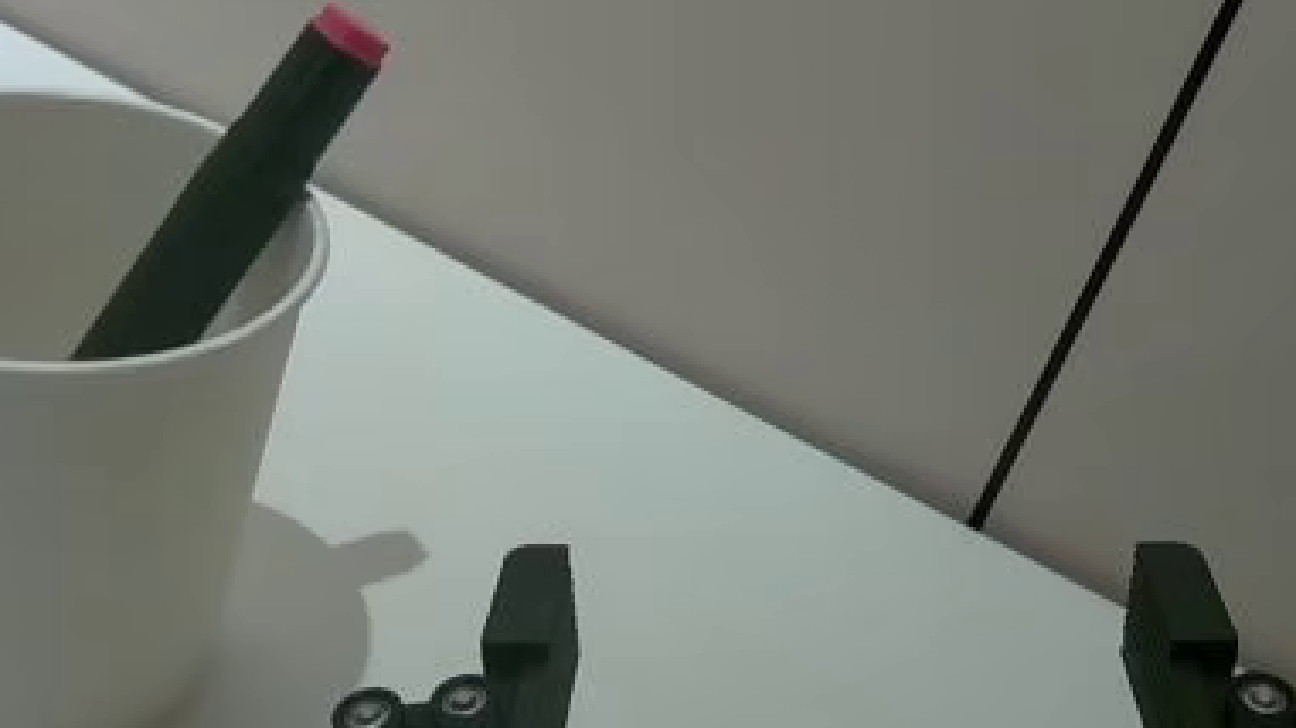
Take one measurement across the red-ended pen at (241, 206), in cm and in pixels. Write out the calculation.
True size ~ 1.7 cm
Edges: (194, 172), (275, 230)
Size in pixels = sqrt((275 - 194)**2 + (230 - 172)**2) = 100 px
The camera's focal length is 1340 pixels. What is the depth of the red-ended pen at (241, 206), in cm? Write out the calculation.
Depth = focal length * true size / size in pixels = 1340 * 1.7 / 100 = 22.8 cm
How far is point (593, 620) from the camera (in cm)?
33.6
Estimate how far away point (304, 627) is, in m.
0.309
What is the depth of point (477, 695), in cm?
14.9
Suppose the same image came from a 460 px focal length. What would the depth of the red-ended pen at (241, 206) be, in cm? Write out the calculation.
Depth = focal length * true size / size in pixels = 460 * 1.7 / 100 = 7.8 cm
